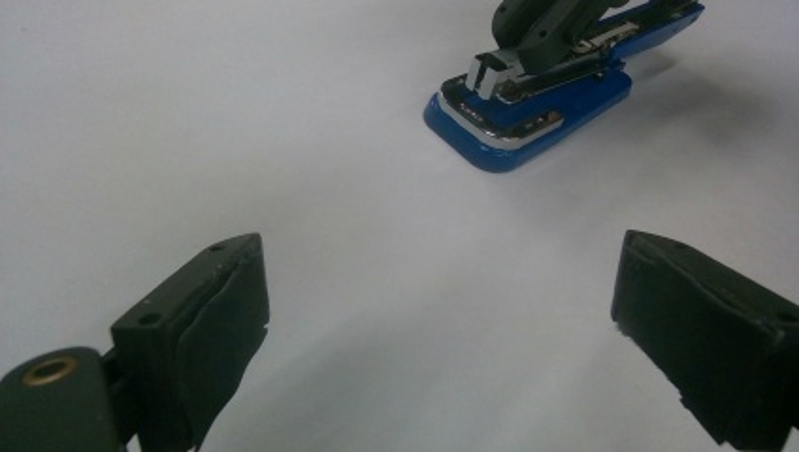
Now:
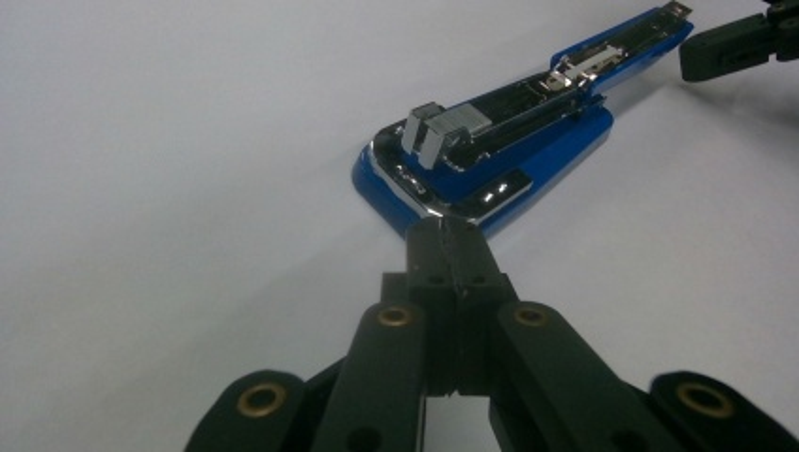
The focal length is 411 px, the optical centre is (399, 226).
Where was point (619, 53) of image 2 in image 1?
[636, 27]
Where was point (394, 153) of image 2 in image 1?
[458, 96]
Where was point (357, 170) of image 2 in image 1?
[428, 112]
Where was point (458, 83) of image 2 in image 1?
hidden
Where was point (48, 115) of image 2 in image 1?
[205, 72]
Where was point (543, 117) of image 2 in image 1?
[572, 73]
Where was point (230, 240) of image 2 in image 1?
[340, 153]
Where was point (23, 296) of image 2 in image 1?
[211, 178]
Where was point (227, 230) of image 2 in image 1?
[337, 147]
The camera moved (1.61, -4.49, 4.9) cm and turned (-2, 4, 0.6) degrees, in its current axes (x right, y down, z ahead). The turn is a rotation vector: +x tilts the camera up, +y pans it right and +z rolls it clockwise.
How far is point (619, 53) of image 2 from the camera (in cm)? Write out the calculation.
Same point in image 1: (636, 27)
Lens distortion: small
Without the rotation = (636, 27) rotated by (2, -4, -0.6) degrees = (601, 14)
Disparity in y = 14 − 53 = -39 px
Pixels from centre = 14 − 226 = -212 px
Depth = (focal length × move down − pixels from centre × move ahead) / disparity = (411 × (-4.49) − (-212) × 4.9) / (-39) = (-1845.39 − (-1038.8)) / (-39) = -806.59 / (-39) = 20.7 cm
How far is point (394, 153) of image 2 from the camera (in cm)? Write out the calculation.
Same point in image 1: (458, 96)
Lens distortion: small
Without the rotation = (458, 96) rotated by (2, -4, -0.6) degrees = (428, 81)
Disparity in y = 81 − 153 = -72 px
Pixels from centre = 81 − 226 = -145 px
Depth = (focal length × move down − pixels from centre × move ahead) / disparity = (411 × (-4.49) − (-145) × 4.9) / (-72) = (-1845.39 − (-710.5)) / (-72) = -1134.89 / (-72) = 15.8 cm
